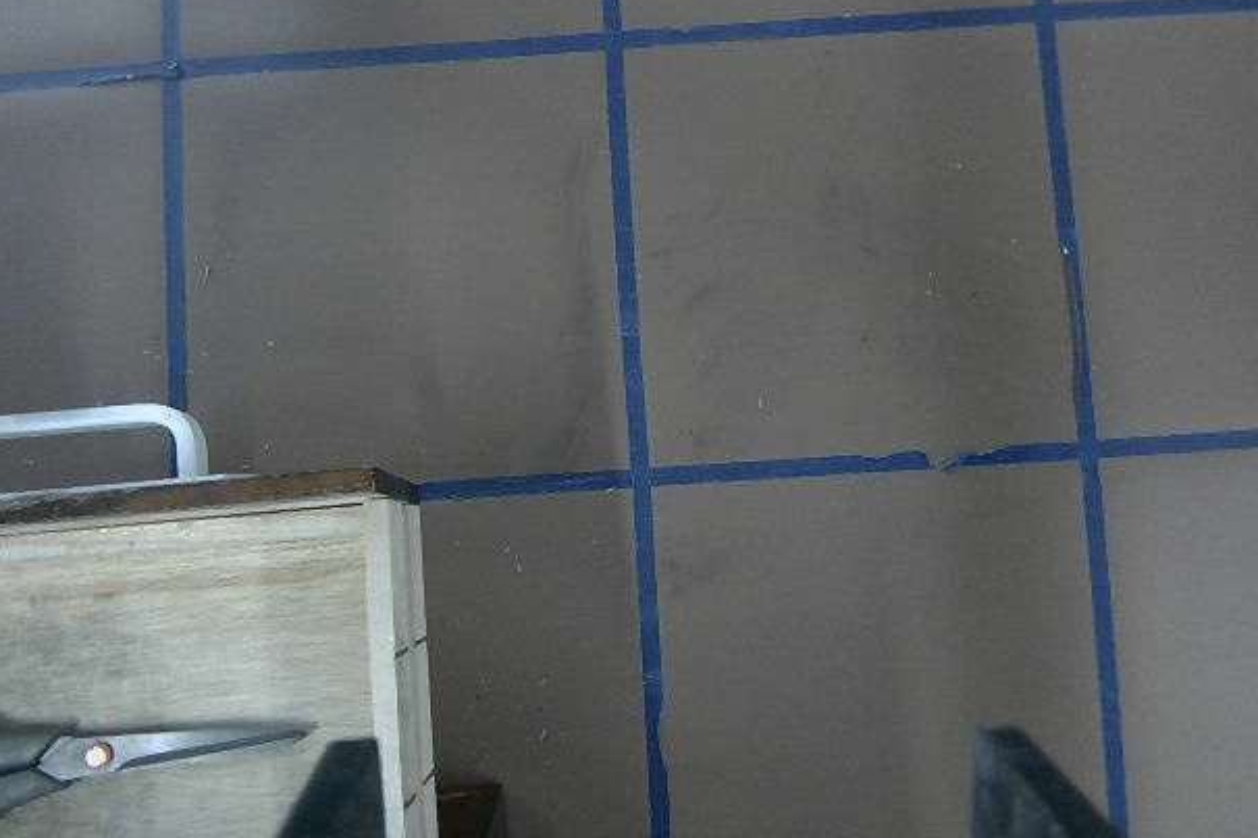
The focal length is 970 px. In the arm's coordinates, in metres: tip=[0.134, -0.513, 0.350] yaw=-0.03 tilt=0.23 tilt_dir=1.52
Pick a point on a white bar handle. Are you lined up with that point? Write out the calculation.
White bar handle: at (146, 414)
Where the gripper would land: (625, 600)
Error right in the image: about -0.183 m
Error up in the image: about 0.084 m
Image right, in the arm's axes = (cos(yaw), sin(yaw)) = (cos(-0.03), sin(-0.03)) = (1.000, -0.030)
Image up, in the arm's axes = (-sin(yaw), cos(yaw)) = (0.030, 1.000)
Move = error right * image right + error up * image up = -0.183 * (1.000, -0.030) + 0.084 * (0.030, 1.000) = (-0.180, 0.089) m
Goal = tip + move = (0.134, -0.513) + (-0.180, 0.089) = (-0.046, -0.424) m
Length of the move = sqrt((-0.180)^2 + 0.089^2) = 0.201 m
Lined up (within 0.02 m)? 0.201 >= 0.02, so no
